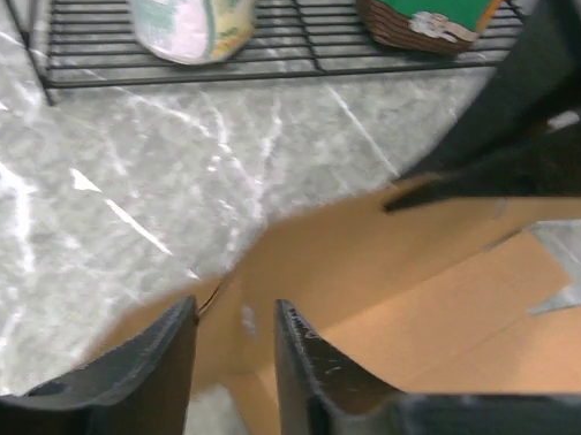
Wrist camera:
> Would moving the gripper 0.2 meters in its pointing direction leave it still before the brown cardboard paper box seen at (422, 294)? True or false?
false
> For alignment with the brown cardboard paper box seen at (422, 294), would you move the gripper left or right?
right
